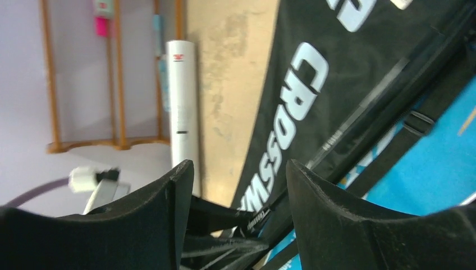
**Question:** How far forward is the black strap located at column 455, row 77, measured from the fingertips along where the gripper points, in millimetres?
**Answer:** 82 millimetres

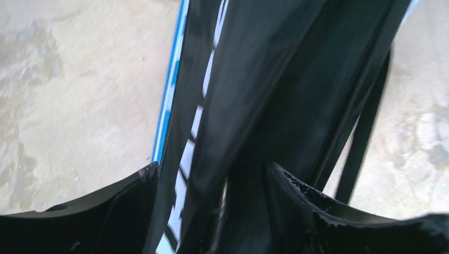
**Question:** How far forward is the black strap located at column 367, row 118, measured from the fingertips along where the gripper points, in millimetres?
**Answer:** 103 millimetres

